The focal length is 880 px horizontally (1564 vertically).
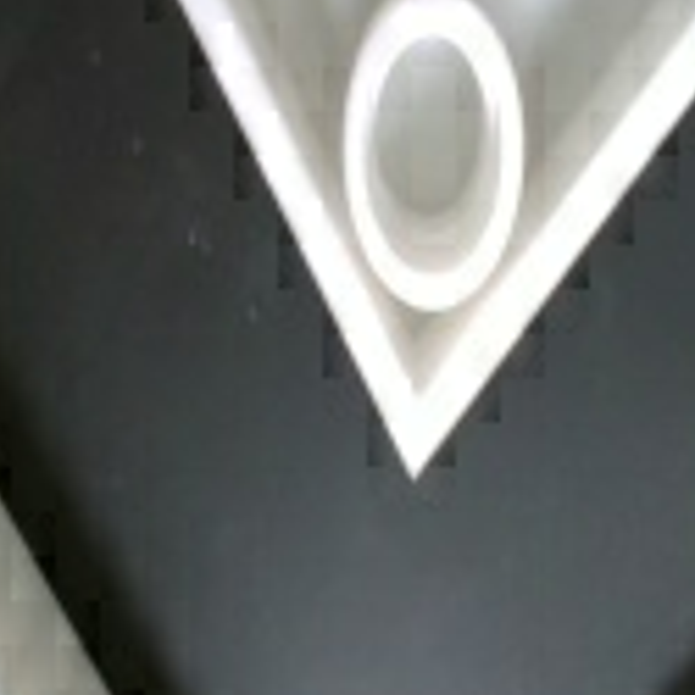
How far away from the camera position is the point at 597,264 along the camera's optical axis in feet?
0.61

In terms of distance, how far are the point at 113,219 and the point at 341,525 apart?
61 millimetres

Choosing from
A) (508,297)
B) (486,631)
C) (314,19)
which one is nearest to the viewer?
(508,297)

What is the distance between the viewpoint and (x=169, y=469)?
197 millimetres

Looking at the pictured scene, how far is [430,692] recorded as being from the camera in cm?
20.3

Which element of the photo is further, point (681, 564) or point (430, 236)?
point (681, 564)

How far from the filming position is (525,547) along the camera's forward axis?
0.20 m

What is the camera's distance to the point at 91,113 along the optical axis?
187mm

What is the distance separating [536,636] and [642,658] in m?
0.03

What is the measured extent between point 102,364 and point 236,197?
36mm

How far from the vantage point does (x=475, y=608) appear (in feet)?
0.66

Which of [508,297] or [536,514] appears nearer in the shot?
[508,297]

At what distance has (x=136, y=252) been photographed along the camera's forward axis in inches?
7.49

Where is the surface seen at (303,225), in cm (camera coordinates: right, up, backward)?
(-0.8, 1.2, -15.7)

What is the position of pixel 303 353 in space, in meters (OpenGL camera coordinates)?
(-0.010, -0.001, -0.192)

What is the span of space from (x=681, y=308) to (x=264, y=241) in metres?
0.09

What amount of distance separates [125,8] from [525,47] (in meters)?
0.08

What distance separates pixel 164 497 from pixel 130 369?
17 millimetres

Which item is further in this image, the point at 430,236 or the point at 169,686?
the point at 169,686

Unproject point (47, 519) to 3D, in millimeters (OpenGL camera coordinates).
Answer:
(-66, -21, -199)

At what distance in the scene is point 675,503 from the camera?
0.19 metres

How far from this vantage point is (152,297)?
0.19m

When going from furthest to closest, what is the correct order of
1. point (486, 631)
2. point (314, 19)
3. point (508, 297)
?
1. point (486, 631)
2. point (314, 19)
3. point (508, 297)
